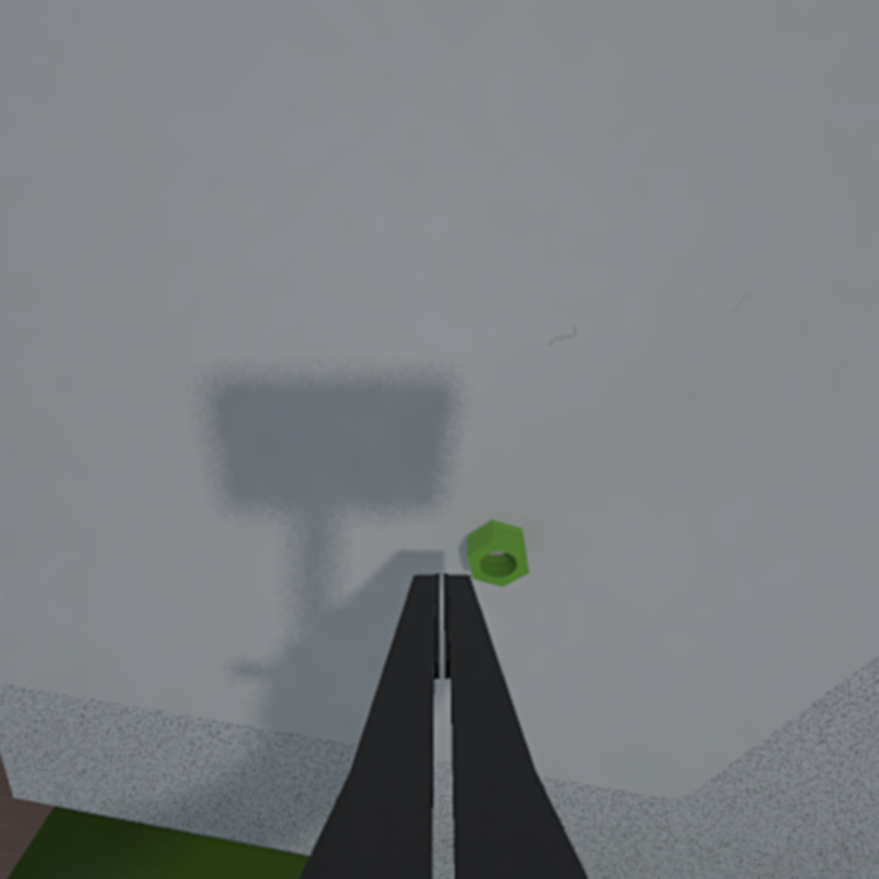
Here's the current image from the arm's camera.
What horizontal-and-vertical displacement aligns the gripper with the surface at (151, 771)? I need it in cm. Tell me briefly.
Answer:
Jog 17.9 centimetres to the left and 21.4 centimetres down.
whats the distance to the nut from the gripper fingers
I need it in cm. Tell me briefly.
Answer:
About 3.3 centimetres straight-line.
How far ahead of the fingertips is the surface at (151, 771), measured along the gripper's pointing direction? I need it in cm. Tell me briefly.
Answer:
3.9 centimetres more.
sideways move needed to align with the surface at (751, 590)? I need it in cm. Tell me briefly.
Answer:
My estimate is 11.4 centimetres to the right.
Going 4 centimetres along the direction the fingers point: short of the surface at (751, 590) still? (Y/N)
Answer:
N
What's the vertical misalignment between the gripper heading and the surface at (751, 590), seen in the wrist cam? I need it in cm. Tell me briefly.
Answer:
Target offset 2.9 centimetres down.
